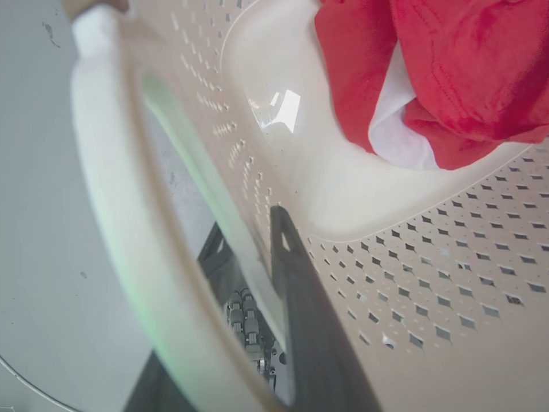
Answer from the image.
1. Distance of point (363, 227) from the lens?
about 270 mm
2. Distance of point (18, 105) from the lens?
about 408 mm
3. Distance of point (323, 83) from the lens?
about 235 mm
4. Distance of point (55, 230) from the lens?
about 463 mm
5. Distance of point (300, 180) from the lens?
about 258 mm
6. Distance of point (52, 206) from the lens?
about 454 mm
